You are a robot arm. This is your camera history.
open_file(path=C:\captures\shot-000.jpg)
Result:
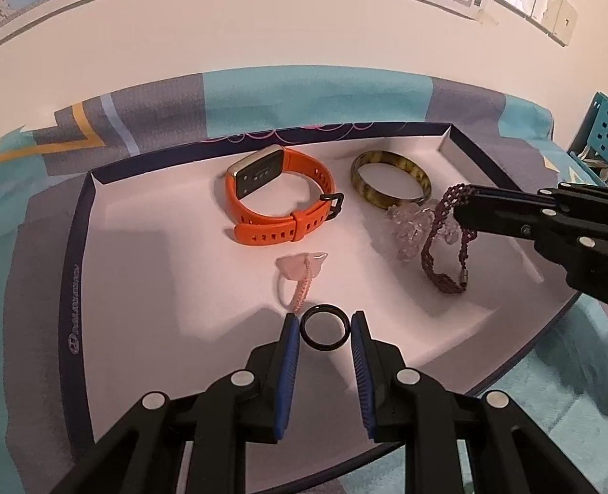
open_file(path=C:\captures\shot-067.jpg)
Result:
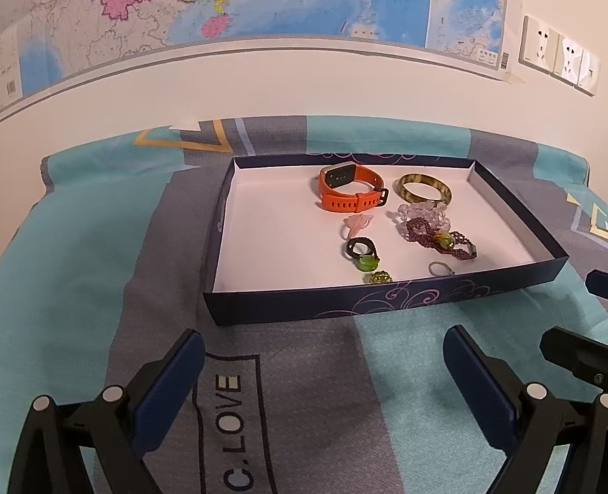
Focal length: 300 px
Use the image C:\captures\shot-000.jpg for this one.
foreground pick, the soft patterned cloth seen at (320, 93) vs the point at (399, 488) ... the point at (399, 488)
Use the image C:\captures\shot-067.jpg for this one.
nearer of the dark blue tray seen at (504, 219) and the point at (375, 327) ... the point at (375, 327)
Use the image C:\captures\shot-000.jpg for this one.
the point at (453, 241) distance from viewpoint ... 166 millimetres
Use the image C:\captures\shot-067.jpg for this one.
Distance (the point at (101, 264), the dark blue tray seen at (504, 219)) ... 411 millimetres
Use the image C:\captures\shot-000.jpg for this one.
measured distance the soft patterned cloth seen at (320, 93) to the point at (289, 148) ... 102 millimetres
